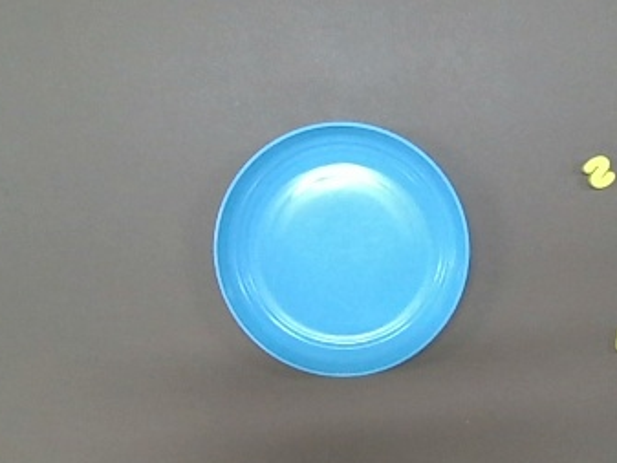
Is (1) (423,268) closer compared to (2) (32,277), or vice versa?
(1) (423,268)

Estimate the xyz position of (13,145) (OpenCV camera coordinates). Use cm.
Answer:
(-23.4, -6.7, 59.1)

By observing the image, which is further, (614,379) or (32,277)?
(32,277)

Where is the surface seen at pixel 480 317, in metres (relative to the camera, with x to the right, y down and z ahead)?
(0.140, 0.070, 0.567)

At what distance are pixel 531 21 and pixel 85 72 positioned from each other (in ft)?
1.146

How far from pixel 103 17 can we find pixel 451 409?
1.368 ft

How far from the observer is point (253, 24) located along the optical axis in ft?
1.864

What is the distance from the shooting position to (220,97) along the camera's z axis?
57.4 centimetres

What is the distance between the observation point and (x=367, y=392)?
1.898ft

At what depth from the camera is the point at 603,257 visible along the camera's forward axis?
0.555 meters

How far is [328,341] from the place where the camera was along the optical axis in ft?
1.858

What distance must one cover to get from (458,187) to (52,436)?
1.310 feet

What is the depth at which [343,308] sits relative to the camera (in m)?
0.567

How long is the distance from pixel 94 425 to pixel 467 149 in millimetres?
385

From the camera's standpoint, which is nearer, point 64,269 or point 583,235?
point 583,235

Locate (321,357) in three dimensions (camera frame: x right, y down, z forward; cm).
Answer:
(1.1, 10.1, 56.1)

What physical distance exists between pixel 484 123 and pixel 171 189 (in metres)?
0.253

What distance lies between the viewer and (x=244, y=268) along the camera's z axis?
56.7 cm

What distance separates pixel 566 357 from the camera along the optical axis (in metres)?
0.562

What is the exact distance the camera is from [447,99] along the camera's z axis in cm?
55.9

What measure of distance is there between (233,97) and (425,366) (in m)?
0.265
